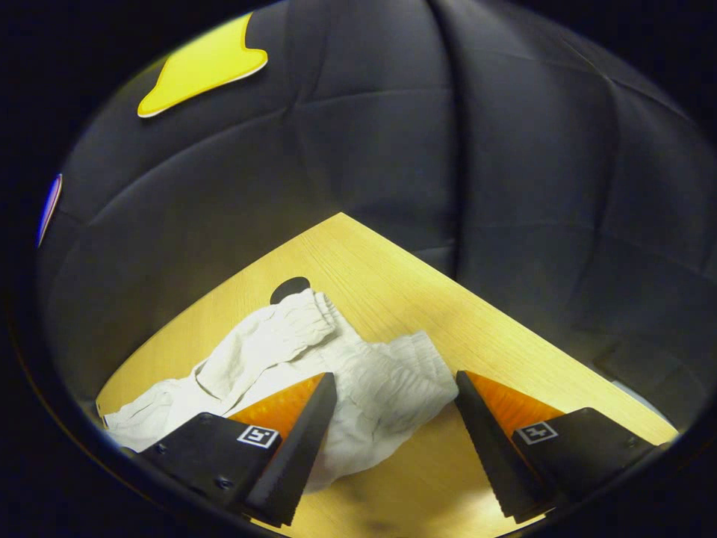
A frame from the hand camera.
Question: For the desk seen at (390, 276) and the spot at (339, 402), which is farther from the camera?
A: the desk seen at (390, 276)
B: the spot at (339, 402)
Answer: A

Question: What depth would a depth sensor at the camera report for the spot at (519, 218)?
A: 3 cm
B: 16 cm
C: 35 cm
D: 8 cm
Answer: C

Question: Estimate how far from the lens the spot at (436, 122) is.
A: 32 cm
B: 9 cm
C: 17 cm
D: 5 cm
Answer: A

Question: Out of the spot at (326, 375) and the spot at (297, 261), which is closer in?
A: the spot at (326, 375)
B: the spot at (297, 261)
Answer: A

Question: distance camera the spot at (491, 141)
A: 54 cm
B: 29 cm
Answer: B

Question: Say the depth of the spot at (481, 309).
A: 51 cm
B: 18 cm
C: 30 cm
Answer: B

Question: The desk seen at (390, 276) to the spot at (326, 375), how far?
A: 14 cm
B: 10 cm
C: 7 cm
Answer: A

